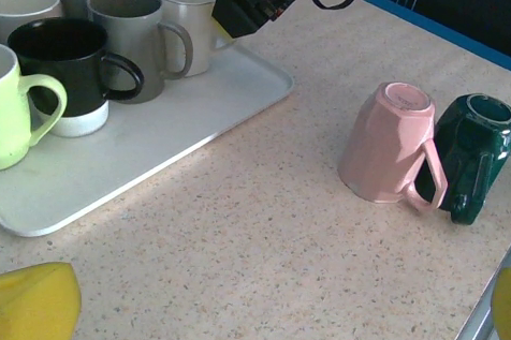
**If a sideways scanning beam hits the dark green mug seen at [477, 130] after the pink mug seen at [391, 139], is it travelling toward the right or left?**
right

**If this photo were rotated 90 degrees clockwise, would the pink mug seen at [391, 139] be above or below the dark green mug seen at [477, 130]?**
above

